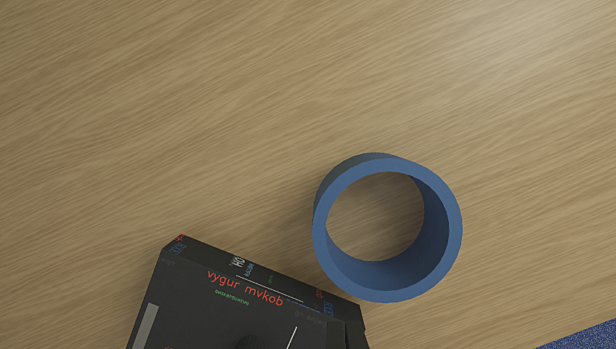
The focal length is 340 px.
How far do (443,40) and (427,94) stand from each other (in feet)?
0.125

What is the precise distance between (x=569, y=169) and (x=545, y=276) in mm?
83

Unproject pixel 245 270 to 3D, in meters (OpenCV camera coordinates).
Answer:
(-0.045, 0.070, 0.245)

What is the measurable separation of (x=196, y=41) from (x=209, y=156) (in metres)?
0.083

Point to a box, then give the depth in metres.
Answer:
(231, 303), 0.231 metres

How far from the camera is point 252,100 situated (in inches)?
9.71

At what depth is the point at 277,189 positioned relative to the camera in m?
0.255

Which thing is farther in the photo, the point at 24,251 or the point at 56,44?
the point at 24,251

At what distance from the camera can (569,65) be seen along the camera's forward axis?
23.8 cm

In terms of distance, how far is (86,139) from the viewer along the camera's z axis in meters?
0.254

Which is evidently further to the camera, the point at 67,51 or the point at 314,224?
the point at 67,51

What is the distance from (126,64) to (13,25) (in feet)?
0.279

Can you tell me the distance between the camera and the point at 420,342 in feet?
0.883

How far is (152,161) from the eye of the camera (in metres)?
0.255

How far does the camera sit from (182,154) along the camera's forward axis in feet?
0.831

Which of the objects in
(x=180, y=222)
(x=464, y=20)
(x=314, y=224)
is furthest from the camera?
(x=180, y=222)

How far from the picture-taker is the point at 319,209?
0.680 feet

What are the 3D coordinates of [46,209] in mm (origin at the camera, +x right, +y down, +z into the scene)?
(-202, 27, 262)
